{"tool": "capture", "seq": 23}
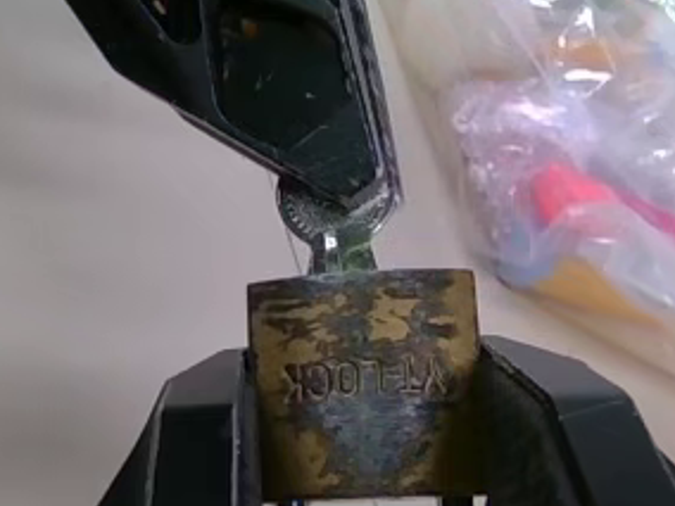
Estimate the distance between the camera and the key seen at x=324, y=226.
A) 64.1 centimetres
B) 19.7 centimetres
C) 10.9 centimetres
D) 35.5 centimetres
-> C
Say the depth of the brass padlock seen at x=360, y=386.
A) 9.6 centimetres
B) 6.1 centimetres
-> A
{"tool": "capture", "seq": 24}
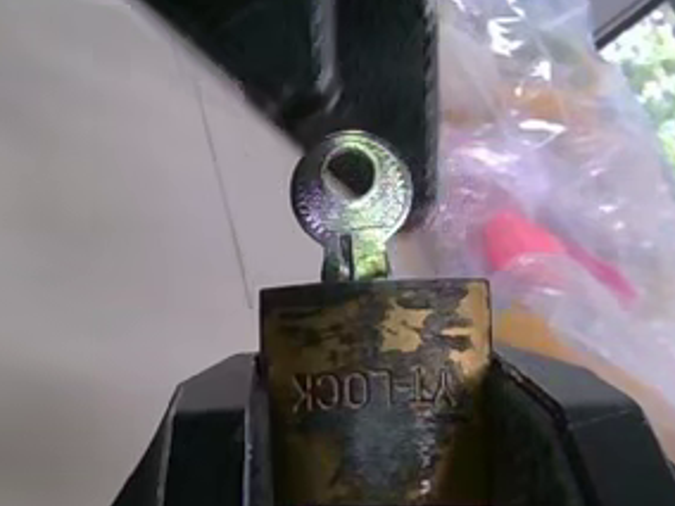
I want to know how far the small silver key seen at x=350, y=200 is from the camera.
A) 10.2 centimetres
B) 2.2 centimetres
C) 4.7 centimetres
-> A
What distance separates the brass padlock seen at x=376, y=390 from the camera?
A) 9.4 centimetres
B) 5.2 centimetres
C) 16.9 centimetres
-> A
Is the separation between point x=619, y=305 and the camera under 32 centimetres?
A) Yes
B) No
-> B
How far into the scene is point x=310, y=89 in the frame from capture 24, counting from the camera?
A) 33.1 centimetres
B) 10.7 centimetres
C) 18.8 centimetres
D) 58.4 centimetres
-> B
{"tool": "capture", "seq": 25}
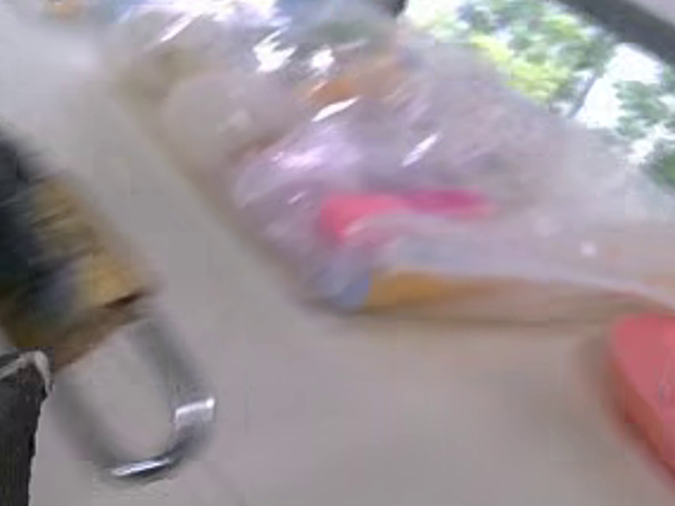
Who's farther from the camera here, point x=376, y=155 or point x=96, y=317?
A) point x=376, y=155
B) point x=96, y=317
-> A
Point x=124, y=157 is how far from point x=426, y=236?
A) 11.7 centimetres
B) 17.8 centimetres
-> B
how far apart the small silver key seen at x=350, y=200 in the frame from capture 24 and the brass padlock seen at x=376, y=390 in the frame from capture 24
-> 2.1 centimetres.
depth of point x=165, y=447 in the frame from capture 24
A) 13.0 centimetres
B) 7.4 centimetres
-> B
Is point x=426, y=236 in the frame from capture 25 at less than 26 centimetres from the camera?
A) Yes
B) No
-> B
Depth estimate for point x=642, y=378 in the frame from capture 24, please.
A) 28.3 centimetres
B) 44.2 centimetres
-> B
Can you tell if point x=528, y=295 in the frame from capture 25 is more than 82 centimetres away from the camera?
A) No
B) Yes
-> A
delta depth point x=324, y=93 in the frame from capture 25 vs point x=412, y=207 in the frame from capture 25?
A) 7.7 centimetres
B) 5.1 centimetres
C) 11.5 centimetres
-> A
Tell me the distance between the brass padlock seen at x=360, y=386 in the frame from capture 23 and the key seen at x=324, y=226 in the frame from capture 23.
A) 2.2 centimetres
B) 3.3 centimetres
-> A
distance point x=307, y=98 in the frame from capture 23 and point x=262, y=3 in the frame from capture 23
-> 1.1 centimetres.
